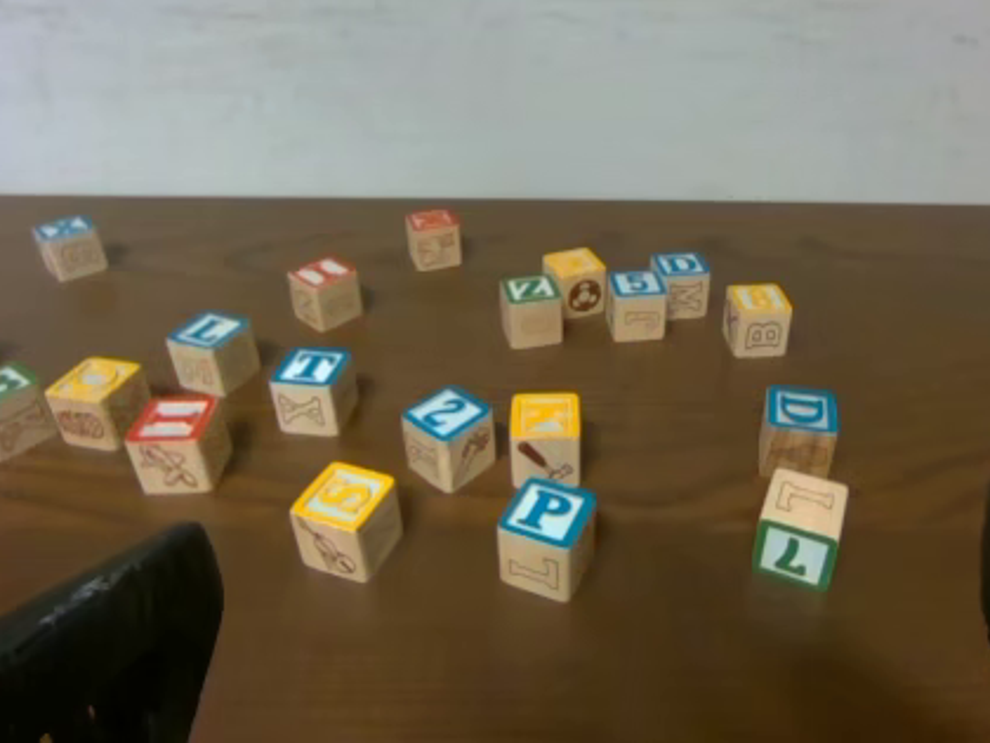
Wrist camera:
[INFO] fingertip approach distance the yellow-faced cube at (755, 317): 0.317 meters
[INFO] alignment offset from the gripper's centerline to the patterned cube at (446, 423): 0.065 meters left, 0.111 meters down
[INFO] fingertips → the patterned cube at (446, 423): 0.248 meters
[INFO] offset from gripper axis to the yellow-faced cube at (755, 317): 0.088 meters right, 0.107 meters down
